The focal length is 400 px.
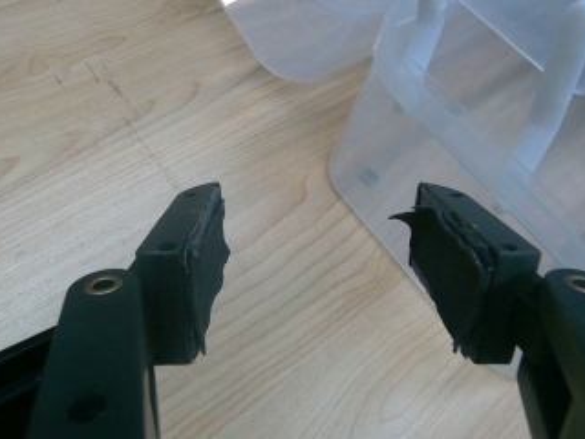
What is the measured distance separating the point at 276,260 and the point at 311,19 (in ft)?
0.68

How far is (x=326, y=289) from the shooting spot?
0.22 meters

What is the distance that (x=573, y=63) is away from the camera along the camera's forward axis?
124 mm

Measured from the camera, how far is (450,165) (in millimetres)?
173

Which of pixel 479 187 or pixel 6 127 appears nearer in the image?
pixel 479 187

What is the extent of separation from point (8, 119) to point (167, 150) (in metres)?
0.09

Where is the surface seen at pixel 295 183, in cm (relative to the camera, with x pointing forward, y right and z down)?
(24.4, 0.2, -2.2)

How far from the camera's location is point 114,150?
0.23 metres

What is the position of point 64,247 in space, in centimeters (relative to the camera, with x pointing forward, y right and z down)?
(20.0, -11.5, 1.4)

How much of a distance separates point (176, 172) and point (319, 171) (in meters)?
0.09

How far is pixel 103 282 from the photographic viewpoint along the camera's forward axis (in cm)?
7.3

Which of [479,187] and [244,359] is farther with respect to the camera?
[244,359]

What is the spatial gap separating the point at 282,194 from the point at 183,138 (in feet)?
0.23

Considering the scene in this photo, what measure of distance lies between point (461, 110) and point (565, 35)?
0.132 ft

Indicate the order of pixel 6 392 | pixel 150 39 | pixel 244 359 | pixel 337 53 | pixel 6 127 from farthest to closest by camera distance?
pixel 337 53
pixel 150 39
pixel 6 127
pixel 244 359
pixel 6 392

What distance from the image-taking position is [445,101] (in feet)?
0.51

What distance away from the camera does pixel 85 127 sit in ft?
0.76

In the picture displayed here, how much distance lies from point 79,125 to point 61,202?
52mm

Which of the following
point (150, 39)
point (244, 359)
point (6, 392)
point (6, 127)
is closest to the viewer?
point (6, 392)

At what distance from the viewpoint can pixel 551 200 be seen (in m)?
0.14

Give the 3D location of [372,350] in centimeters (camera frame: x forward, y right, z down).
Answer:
(20.8, 4.2, 6.9)

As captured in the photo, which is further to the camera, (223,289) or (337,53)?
(337,53)

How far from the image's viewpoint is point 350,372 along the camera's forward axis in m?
0.20
